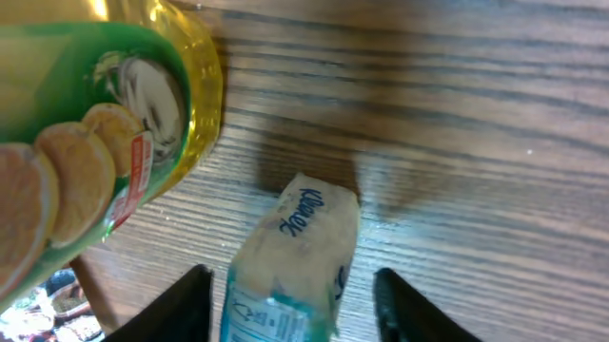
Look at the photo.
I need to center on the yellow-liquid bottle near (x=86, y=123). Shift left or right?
Left, I think.
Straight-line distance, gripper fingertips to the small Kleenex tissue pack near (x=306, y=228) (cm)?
It's 2.1 centimetres.
